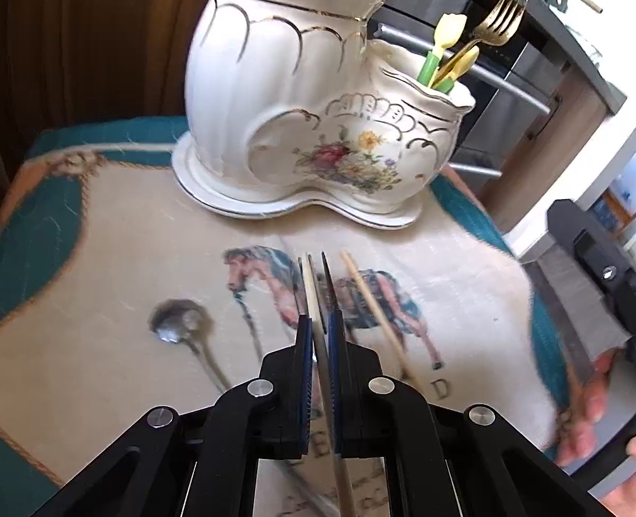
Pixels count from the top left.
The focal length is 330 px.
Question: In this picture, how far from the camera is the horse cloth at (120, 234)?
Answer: Roughly 6.6 in.

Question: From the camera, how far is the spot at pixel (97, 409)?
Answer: Maybe 4.4 in.

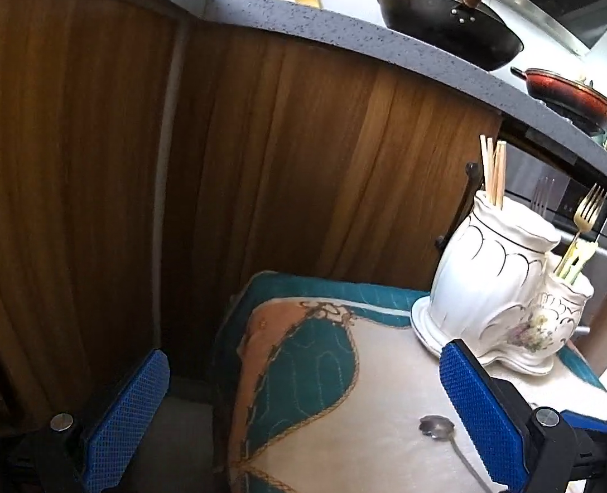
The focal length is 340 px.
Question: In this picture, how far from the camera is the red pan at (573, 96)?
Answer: Roughly 24.3 in.

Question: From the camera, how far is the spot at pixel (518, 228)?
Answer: Maybe 8.7 in.

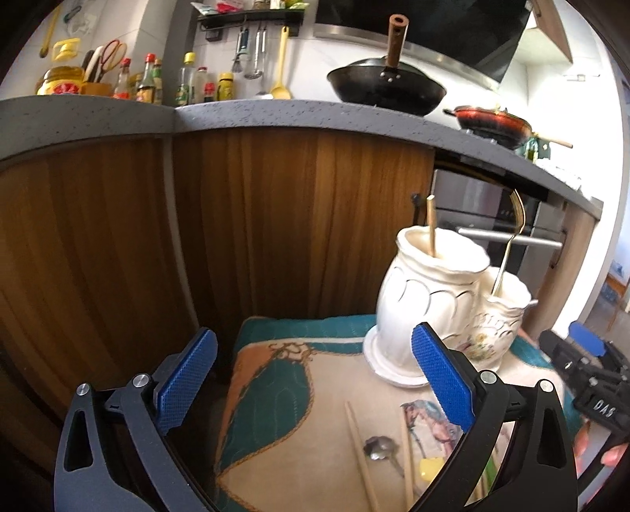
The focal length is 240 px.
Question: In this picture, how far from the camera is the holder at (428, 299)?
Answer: Roughly 6.7 in.

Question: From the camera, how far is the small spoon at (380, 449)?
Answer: Maybe 6.4 in.

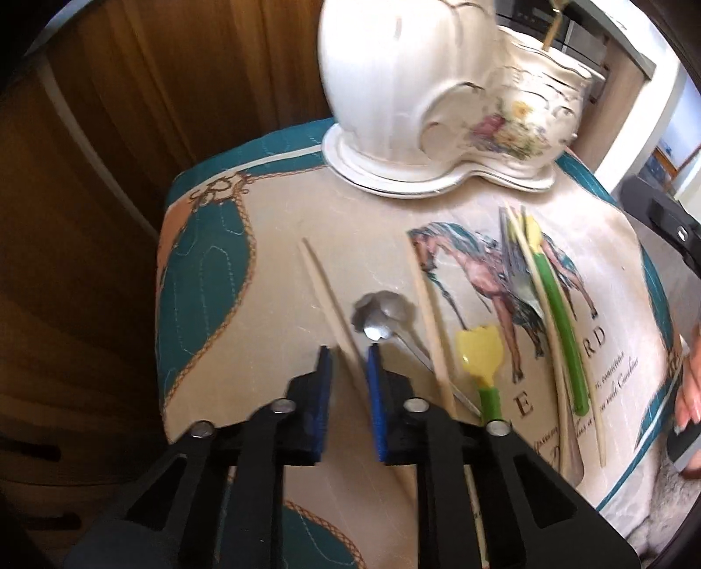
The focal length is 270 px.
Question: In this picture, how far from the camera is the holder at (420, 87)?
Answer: Roughly 3.4 in.

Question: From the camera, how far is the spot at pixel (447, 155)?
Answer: Maybe 5.2 in.

